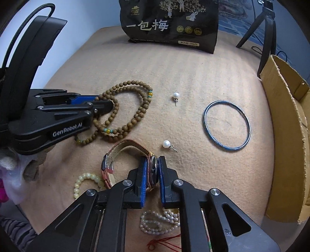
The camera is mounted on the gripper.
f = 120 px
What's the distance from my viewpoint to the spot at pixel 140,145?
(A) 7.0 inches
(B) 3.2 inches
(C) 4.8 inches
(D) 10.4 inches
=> (C)
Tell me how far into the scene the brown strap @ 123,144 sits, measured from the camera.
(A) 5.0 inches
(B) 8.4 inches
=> (A)
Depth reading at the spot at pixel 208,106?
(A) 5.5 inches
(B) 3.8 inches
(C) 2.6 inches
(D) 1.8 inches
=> (A)
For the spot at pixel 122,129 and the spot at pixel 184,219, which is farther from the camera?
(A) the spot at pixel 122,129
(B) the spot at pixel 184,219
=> (A)
